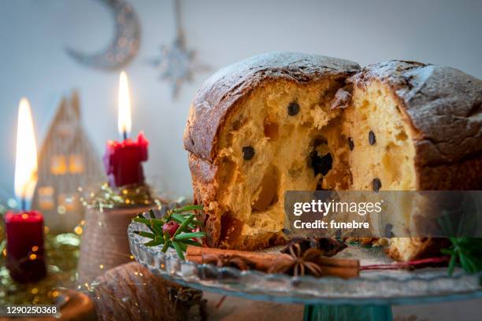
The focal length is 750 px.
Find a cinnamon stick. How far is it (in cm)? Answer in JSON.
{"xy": [272, 260], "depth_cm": 36.1}
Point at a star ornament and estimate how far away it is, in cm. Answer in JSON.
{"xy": [177, 64], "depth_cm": 66.7}
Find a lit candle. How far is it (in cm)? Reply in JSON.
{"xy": [25, 219], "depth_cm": 37.9}
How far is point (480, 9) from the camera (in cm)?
51.2
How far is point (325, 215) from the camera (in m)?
0.399
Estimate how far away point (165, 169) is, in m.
0.716
